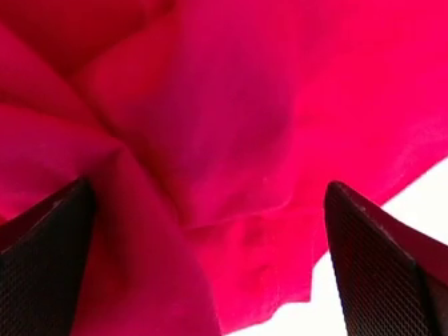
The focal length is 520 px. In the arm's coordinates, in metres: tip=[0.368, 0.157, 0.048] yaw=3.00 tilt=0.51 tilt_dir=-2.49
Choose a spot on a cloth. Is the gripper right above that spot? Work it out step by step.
Cloth: pixel (188, 74)
Going straight down, the gripper lands at: (197, 176)
Gap right in the picture ≈ 0.000 m
Gap up in the picture ≈ 0.031 m
Picture right, in the arm's axes = (cos(yaw), sin(yaw)) = (cos(3.00), sin(3.00)) = (-0.990, 0.141)
Picture up, in the arm's axes = (-sin(yaw), cos(yaw)) = (-0.141, -0.990)
Move = gap right · picture right + gap up · picture up = 0.000 · (-0.990, 0.141) + 0.031 · (-0.141, -0.990) = (-0.004, -0.031) m
New position = tip + move = (0.368, 0.157) + (-0.004, -0.031) = (0.364, 0.126) m
Length of the move = √((-0.004)² + (-0.031)²) = 0.031 m
Lined up (within 0.02 m)? 0.031 ≥ 0.02, so no
